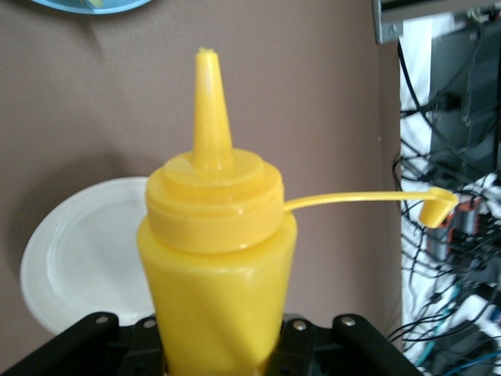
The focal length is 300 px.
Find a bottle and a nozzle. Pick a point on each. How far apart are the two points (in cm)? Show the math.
Bottle: pixel (216, 233), depth ≈ 7.0 cm
Nozzle: pixel (213, 148), depth ≈ 7.7 cm
Gap across the image ≈ 2.1 cm
Depth gap = 7.7 − 7.0 = 0.7 cm
Distance = √(gap across the image² + depth gap²) = √(2.1² + 0.7²) = 2.2 cm
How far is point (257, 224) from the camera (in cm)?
7.4
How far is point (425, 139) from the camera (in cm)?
48.8
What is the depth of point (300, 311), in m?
0.499
